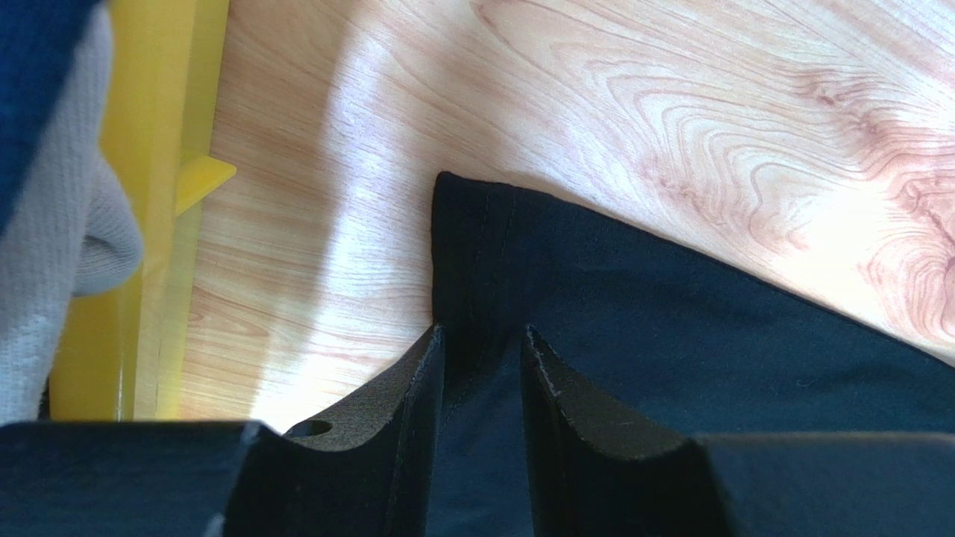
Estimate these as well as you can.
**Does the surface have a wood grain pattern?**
Yes, it does.

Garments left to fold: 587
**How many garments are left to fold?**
There are 587 garments left to fold.

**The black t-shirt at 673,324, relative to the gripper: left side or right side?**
Right

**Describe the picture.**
A dark gripper is over a dark piece of fabric on a light wood-grain surface, with a yellow container holding grey and blue fabric on the left.

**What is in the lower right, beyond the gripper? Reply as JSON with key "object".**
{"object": "dark cloth"}

